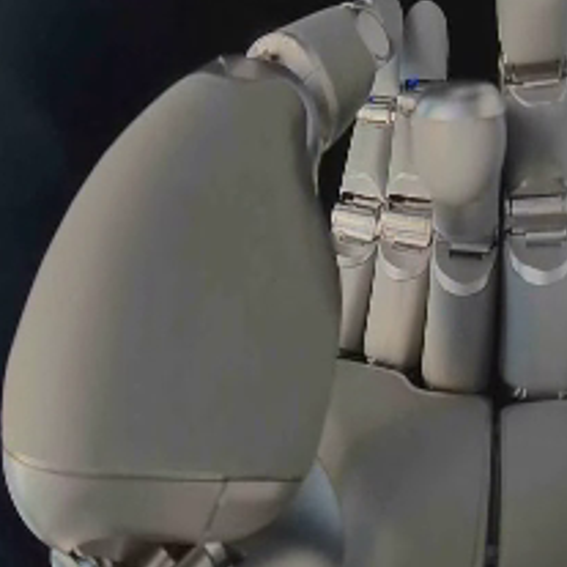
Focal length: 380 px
the spot at (1, 124) depth: 738 millimetres
estimated 3D distance, the spot at (39, 119) to the spot at (6, 198): 173 millimetres
the spot at (1, 124) ↔ the spot at (91, 69) distance: 319 millimetres
the spot at (4, 354) camera depth: 732 millimetres
closest between the spot at (253, 31) and the spot at (91, 69): the spot at (253, 31)
depth of the spot at (39, 119): 701 millimetres
